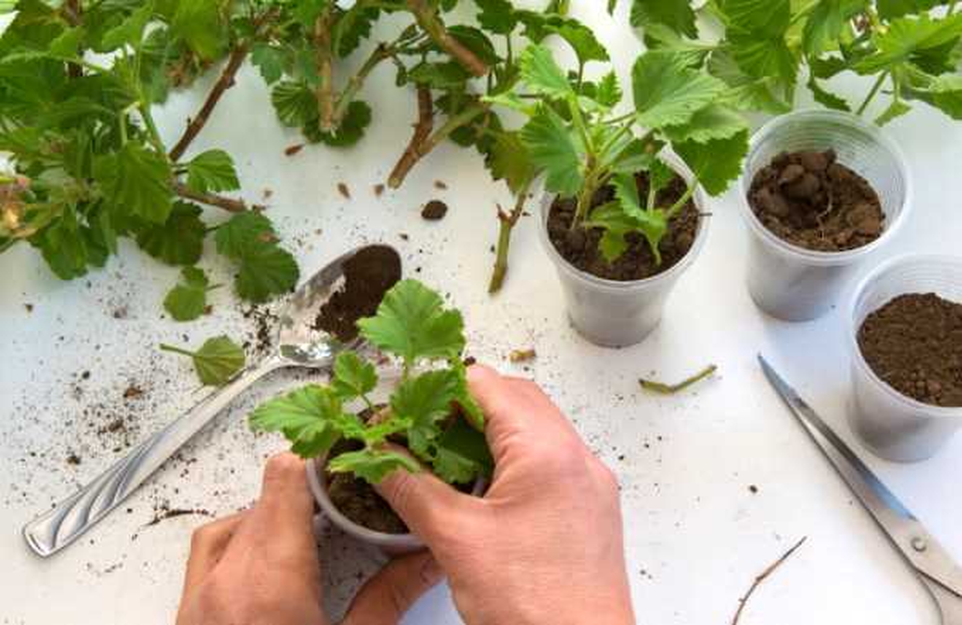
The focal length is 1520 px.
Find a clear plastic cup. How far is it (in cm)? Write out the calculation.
Position in the image: (800, 266)
Endpoints: (779, 318), (854, 115)
Size in pixels = sqrt((854 - 779)**2 + (318 - 115)**2) = 216 px
Physical size ~ 9.2 cm
Distance = focal length * physical size / size in pixels = 1520 * 9.2 / 216 = 64.7 cm
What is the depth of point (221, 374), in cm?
65.4
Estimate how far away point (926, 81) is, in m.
0.608
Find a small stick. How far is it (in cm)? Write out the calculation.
Position in the image: (678, 385)
Endpoints: (641, 387), (717, 369)
Size in pixels = sqrt((717 - 641)**2 + (387 - 369)**2) = 78 px
Physical size ~ 3.3 cm
Distance = focal length * physical size / size in pixels = 1520 * 3.3 / 78 = 64.3 cm
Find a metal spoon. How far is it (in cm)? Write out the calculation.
Position in the image: (205, 411)
Endpoints: (37, 551), (396, 252)
Size in pixels = sqrt((396 - 37)**2 + (551 - 252)**2) = 467 px
Physical size ~ 19.6 cm
Distance = focal length * physical size / size in pixels = 1520 * 19.6 / 467 = 63.8 cm
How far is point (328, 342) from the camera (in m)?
0.652
